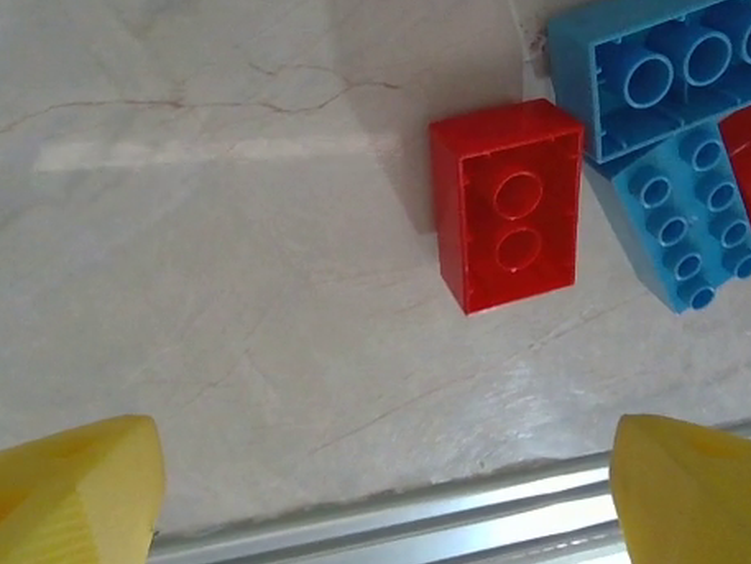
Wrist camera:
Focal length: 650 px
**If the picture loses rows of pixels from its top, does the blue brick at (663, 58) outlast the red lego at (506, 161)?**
no

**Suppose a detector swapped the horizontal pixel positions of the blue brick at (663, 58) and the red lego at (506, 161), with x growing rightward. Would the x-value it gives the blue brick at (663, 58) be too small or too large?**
too small

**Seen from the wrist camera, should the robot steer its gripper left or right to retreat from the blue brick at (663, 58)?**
left

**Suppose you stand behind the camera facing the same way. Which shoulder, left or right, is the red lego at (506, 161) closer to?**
right

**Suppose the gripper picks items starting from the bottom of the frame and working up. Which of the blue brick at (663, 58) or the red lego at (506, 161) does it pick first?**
the red lego

